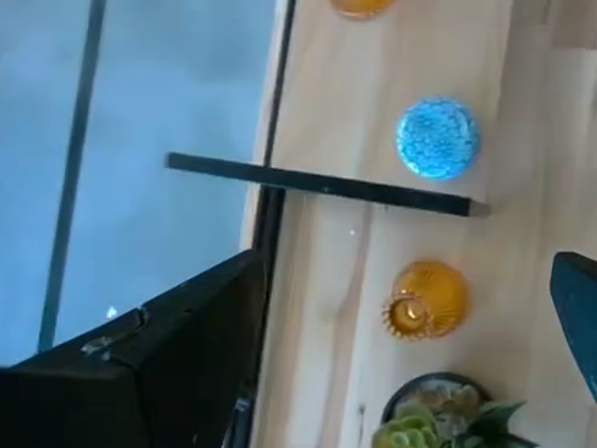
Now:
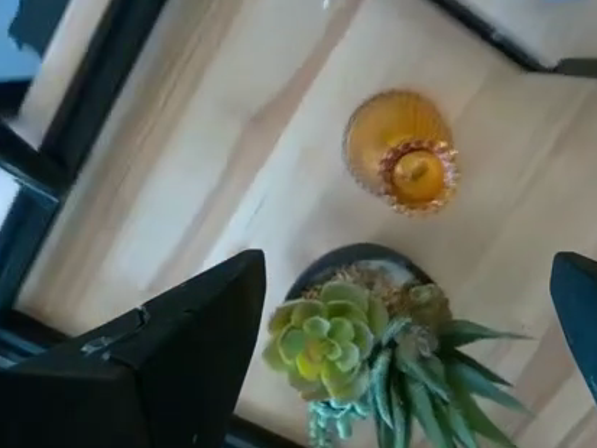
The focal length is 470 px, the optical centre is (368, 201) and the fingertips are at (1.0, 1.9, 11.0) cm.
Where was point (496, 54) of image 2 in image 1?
[462, 216]
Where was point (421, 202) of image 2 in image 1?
[425, 329]
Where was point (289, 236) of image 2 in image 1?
[386, 387]
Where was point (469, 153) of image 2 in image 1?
[479, 282]
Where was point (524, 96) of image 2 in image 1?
[498, 229]
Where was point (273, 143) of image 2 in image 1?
[354, 328]
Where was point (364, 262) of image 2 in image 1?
[425, 385]
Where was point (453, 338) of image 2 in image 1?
[494, 422]
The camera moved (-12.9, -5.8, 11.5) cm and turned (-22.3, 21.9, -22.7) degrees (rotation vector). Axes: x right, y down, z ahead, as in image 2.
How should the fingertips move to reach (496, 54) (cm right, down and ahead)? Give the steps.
Same point in image 1: (462, 216)
Lens distortion: small
With the camera's turn undone = (462, 216) rotated by (22.3, -21.9, 22.7) degrees = (307, 30)
Disparity in x = 307 - 496 = -189 px
Pixels from centre = 307 - 368 = -61 px
Depth = (focal length * move right - pixels from centre * move ahead) / disparity = (470 * (-12.9) - (-61) * 11.5) / (-189) = (-6063 - (-701.5)) / (-189) = -5361.5 / (-189) = 28.4 cm
Right of the camera = (x - centre x) * depth / focal length = (496 - 368) * 28.4 / 470 = 7.7 cm
Down from the camera = (y - centre y) * depth / focal length = (54 - 201) * 28.4 / 470 = -8.9 cm
Offset = (right, down, depth) - fingertips = (7.7, -8.9, 28.4) - (1.0, 1.9, 11.0) = (6.7, -10.8, 17.4) cm
Between the fingers? no
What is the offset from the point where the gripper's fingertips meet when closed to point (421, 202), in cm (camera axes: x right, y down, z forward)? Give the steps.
Same point in image 1: (425, 329)
Lens distortion: small
With the camera's turn undone = (425, 329) rotated by (22.3, -21.9, 22.7) degrees = (227, 122)
Disparity in x = 227 - 421 = -194 px
Pixels from centre = 227 - 368 = -141 px
Depth = (focal length * move right - pixels from centre * move ahead) / disparity = (470 * (-12.9) - (-141) * 11.5) / (-194) = (-6063 - (-1621.5)) / (-194) = -4441.5 / (-194) = 22.9 cm
Right of the camera = (x - centre x) * depth / focal length = (421 - 368) * 22.9 / 470 = 2.6 cm
Down from the camera = (y - centre y) * depth / focal length = (202 - 201) * 22.9 / 470 = 0.0 cm
Offset = (right, down, depth) - fingertips = (2.6, 0.0, 22.9) - (1.0, 1.9, 11.0) = (1.6, -1.9, 11.9) cm
Between the fingers? no
